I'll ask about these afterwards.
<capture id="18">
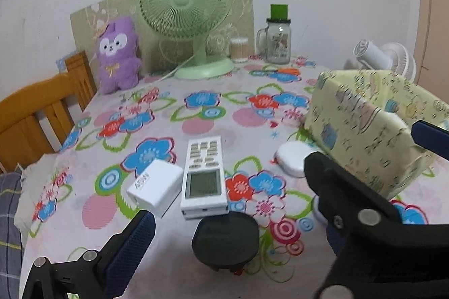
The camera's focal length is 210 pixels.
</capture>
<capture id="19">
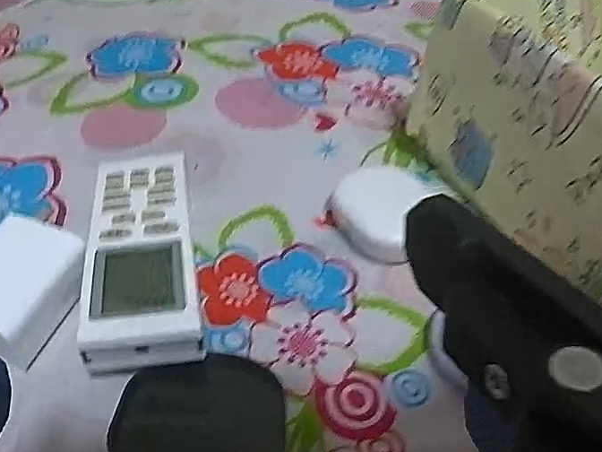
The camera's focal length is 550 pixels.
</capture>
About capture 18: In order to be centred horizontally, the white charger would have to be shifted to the right.
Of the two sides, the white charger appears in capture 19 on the left.
